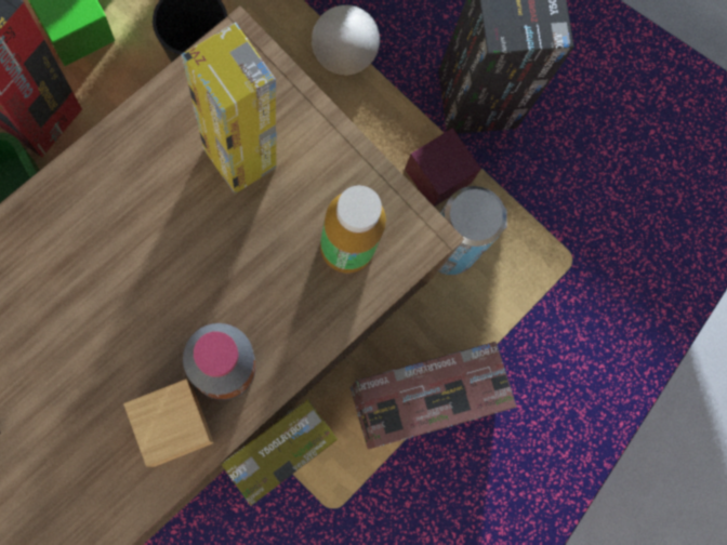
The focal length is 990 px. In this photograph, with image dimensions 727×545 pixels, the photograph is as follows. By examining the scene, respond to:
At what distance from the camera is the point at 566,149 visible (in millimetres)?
1004

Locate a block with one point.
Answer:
[168,423]

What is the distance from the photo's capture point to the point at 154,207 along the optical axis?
0.79m

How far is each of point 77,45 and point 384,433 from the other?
0.48 m

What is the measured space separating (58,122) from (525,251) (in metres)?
0.47

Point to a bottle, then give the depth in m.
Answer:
(220, 361), 0.668 m

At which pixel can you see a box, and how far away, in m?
(501,62), 0.824 m

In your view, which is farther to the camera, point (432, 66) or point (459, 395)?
point (432, 66)

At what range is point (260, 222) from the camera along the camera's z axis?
79.3 centimetres

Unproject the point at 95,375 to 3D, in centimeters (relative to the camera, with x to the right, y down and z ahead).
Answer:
(-20.7, 8.0, 75.8)

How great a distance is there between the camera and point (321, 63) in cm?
96.6

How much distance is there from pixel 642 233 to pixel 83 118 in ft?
1.85

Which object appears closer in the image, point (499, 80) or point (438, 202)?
point (499, 80)

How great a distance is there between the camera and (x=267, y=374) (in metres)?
0.77

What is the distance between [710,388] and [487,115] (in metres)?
0.86

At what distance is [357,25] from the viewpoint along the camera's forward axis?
94.0 centimetres

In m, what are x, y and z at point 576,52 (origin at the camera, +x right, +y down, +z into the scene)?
(0.219, -0.227, 1.025)

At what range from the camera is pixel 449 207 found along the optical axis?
84.2cm

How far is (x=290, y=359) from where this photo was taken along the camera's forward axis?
2.537 ft

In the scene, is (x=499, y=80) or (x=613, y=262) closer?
(x=499, y=80)
